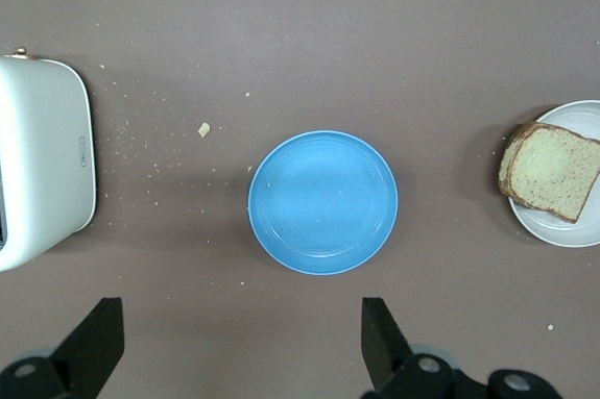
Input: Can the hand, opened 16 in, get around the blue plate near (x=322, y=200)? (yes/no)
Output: yes
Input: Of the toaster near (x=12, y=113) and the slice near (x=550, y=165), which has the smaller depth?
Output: the toaster
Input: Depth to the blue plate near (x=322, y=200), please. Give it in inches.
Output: roughly 21.8 in
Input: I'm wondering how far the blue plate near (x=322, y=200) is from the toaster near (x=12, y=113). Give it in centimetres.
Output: roughly 37.7 cm
